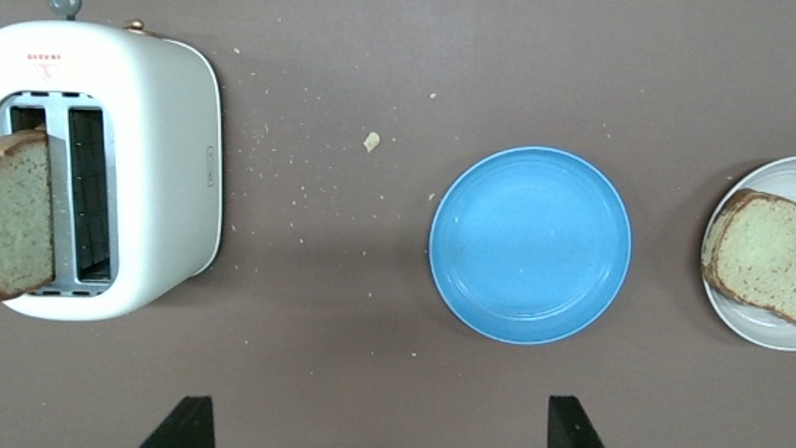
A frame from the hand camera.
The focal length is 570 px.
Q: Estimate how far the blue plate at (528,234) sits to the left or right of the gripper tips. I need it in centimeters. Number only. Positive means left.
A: -12
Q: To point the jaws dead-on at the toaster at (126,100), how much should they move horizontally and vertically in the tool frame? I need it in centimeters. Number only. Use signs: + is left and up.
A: +20, +11
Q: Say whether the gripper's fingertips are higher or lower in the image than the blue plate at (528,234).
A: lower
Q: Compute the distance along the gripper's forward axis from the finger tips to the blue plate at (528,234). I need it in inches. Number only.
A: 16
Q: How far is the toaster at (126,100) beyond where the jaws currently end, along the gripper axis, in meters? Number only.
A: 0.25
